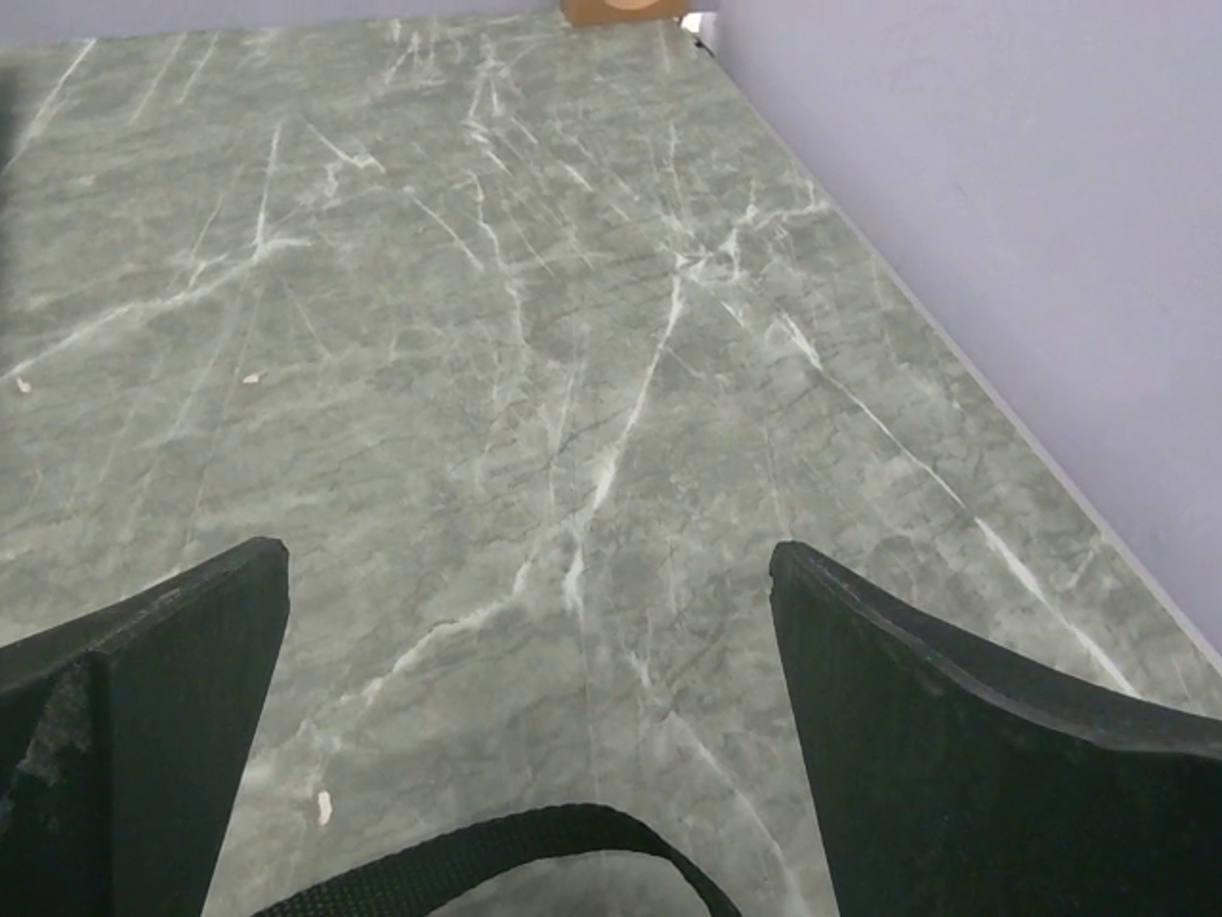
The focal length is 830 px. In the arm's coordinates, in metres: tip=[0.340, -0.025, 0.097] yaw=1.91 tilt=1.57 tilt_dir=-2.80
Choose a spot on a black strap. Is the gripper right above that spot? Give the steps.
Black strap: pixel (457, 868)
Where the gripper would land: (522, 747)
Offset right in the image ≈ -0.014 m
Offset up in the image ≈ -0.032 m
Image right, in the arm's axes = (cos(yaw), sin(yaw)) = (cos(1.91), sin(1.91)) = (-0.333, 0.943)
Image up, in the arm's axes = (-sin(yaw), cos(yaw)) = (-0.943, -0.333)
Move = offset right × image right + offset up × image up = -0.014 × (-0.333, 0.943) + (-0.032) × (-0.943, -0.333) = (0.035, -0.003) m
Goal = tip + move = (0.340, -0.025) + (0.035, -0.003) = (0.375, -0.028) m
Distance to move = √(0.035² + (-0.003)²) = 0.035 m
Lined up (within 0.02 m)? 0.035 ≥ 0.02, so no
